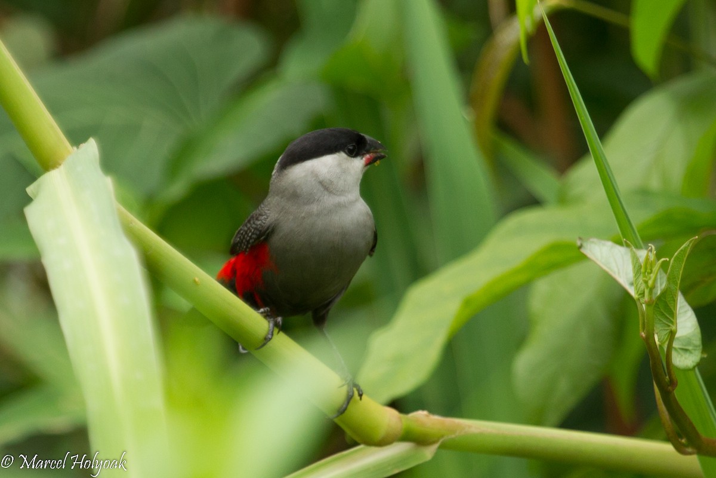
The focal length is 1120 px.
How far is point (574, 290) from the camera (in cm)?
38.6
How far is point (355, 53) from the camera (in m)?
0.44
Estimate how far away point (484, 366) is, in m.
0.37
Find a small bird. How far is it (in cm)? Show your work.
Location: (307, 233)
Edge pixels: (264, 345), (339, 128)
Apparent size = sqrt((339 - 264)^2 + (345 - 128)^2) = 230 px
Physical size ≈ 7.0 cm
Distance = focal length * physical size / apparent size = 1120 * 7.0 / 230 = 34.1 cm
